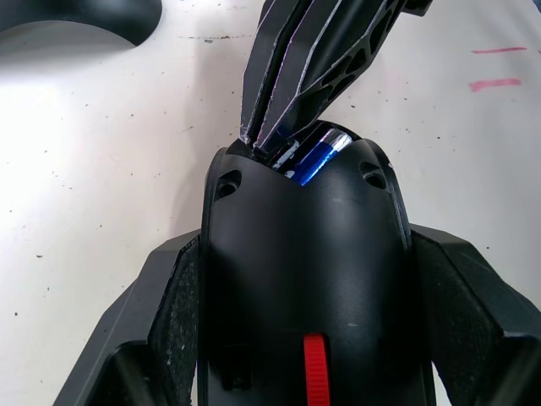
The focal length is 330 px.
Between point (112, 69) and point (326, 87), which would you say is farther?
point (112, 69)

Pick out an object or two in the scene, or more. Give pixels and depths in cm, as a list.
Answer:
- battery [317,154]: 9.4 cm

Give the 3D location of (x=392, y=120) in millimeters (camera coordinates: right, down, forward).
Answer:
(49, -34, 133)

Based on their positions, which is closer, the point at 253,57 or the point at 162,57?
the point at 253,57

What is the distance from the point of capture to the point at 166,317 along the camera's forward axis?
6.1 cm

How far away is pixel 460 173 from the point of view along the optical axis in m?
0.121

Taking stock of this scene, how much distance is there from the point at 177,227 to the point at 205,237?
3.0cm

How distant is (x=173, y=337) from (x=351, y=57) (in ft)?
0.260

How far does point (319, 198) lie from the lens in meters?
0.088

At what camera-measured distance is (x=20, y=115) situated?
0.141 metres

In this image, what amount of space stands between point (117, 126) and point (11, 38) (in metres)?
0.088

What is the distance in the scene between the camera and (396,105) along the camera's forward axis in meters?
0.137

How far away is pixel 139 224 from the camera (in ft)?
0.381

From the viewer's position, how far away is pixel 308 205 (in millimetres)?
87

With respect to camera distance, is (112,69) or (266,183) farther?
(112,69)

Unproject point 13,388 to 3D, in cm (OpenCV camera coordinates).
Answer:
(-7.4, 5.2, 9.4)

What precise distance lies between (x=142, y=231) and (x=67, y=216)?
3.0 centimetres

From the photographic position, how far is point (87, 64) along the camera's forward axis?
0.506 feet
